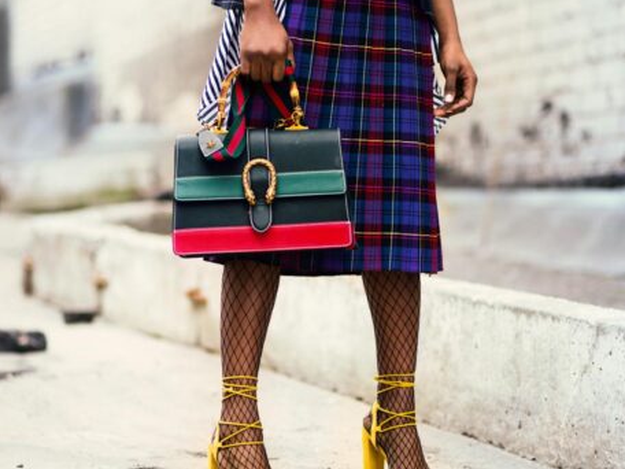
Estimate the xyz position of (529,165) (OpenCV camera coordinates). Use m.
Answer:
(1.46, -0.47, 8.54)

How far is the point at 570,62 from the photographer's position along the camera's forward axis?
26.7 feet

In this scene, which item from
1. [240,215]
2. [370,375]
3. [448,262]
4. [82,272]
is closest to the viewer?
[240,215]

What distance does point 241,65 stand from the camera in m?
2.20

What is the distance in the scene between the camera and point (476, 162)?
9118 mm

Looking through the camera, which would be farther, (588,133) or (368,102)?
(588,133)

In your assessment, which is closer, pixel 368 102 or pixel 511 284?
pixel 368 102

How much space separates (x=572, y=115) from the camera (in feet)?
26.5

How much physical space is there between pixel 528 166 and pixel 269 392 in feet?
16.5

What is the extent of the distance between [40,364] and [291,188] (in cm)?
250

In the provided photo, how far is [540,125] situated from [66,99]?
818 centimetres

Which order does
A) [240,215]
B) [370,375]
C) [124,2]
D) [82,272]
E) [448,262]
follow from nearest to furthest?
1. [240,215]
2. [370,375]
3. [82,272]
4. [448,262]
5. [124,2]

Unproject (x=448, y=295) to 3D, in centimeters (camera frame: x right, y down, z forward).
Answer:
(36, 16, 331)

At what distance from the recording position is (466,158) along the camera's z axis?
9.21 meters

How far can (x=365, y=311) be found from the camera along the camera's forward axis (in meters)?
3.73

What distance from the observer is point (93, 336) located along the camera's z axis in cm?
524

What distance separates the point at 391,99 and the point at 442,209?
22.5ft

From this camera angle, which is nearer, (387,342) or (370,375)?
(387,342)

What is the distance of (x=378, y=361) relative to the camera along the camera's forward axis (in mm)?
2452

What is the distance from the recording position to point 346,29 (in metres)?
2.31

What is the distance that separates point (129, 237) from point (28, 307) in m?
0.98

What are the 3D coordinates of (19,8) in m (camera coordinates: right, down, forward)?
(-3.91, -3.01, 16.85)

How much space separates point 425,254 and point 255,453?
0.48m
